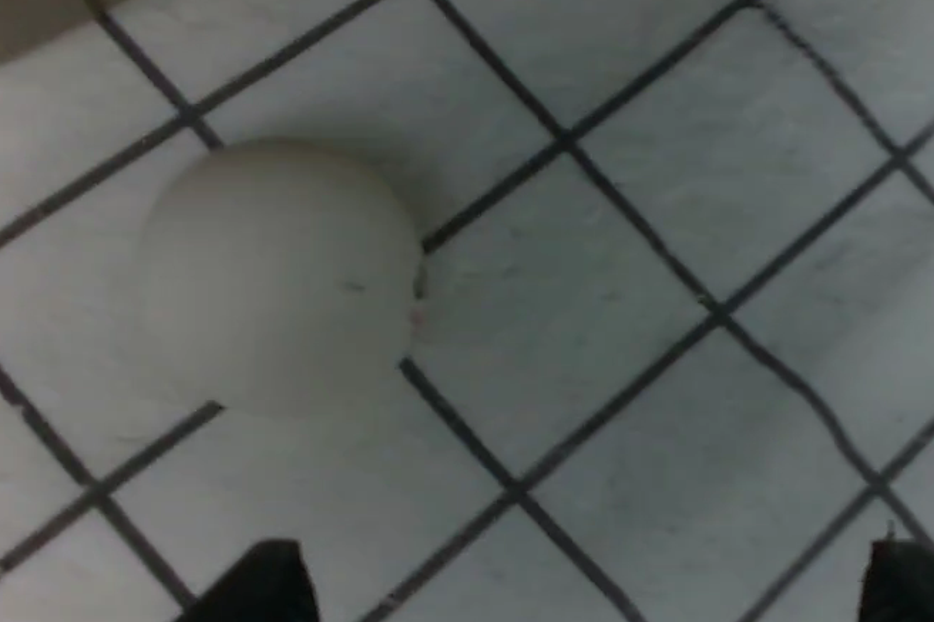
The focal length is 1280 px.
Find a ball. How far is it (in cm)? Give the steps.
Position in the image: (279, 252)
Edges: (138, 261), (416, 295)
Span in the image = sqrt((416 - 138)^2 + (295 - 261)^2) = 280 px
Actual span: about 4.0 cm
Depth = focal length * actual span / span in the image = 1280 * 4.0 / 280 = 18.3 cm
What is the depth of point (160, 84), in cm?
20.4
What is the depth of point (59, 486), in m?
0.18
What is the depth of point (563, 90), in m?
0.23
